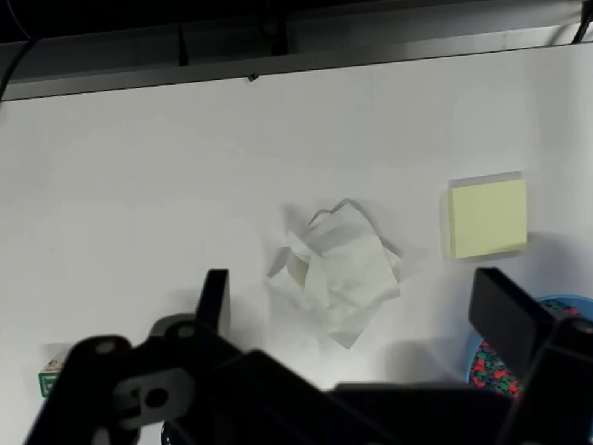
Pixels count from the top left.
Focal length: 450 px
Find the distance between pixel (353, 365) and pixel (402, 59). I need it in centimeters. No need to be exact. Roughly 35cm
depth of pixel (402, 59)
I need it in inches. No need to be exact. Roughly 19in
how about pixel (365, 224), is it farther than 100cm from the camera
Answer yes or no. No
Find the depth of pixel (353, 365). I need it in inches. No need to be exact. Roughly 21in
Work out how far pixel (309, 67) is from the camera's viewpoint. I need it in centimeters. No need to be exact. Roughly 47cm
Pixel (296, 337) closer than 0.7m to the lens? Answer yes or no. Yes
